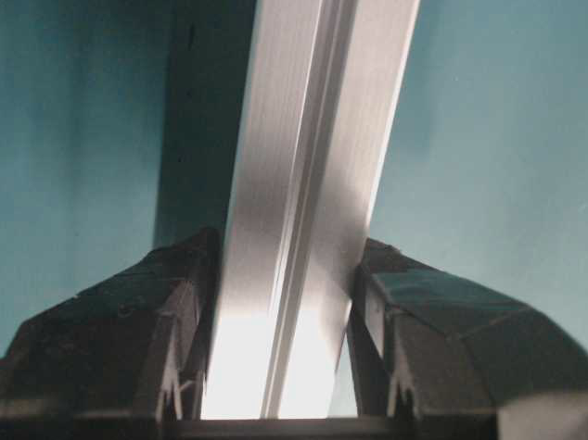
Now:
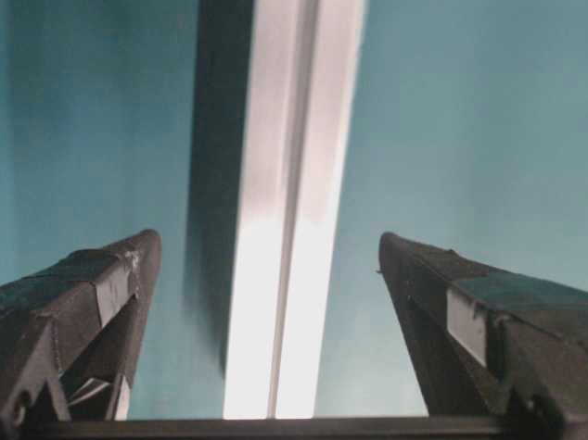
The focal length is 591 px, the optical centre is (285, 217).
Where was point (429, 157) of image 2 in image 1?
[475, 187]
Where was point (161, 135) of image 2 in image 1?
[120, 129]
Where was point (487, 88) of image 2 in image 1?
[568, 107]
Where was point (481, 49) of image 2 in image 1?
[572, 54]
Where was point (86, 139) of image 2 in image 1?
[17, 124]
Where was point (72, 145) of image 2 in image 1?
out of view
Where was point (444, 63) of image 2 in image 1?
[518, 68]
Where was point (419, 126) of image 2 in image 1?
[468, 147]
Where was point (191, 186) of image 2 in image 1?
[158, 197]
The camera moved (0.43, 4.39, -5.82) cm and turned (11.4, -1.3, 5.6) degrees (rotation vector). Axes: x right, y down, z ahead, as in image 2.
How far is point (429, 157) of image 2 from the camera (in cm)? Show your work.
In image 1: (475, 187)
Lens distortion: small
With the camera's turn undone = (475, 187) rotated by (-11.4, 1.3, -5.6) degrees = (493, 286)
Disparity in y = 286 − 157 = 129 px
Pixels from centre = 286 − 217 = 69 px
Depth = (focal length × move down − pixels from centre × move ahead) ÷ disparity = (591 × 4.39 − 69 × (-5.82)) ÷ 129 = (2594.49 − (-401.58)) ÷ 129 = 2996.07 ÷ 129 = 23.2 cm
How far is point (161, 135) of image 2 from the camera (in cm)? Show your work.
In image 1: (120, 129)
Lens distortion: small
With the camera's turn undone = (120, 129) rotated by (-11.4, 1.3, -5.6) degrees = (134, 263)
Disparity in y = 263 − 135 = 128 px
Pixels from centre = 263 − 217 = 46 px
Depth = (focal length × move down − pixels from centre × move ahead) ÷ disparity = (591 × 4.39 − 46 × (-5.82)) ÷ 128 = (2594.49 − (-267.72)) ÷ 128 = 2862.21 ÷ 128 = 22.4 cm
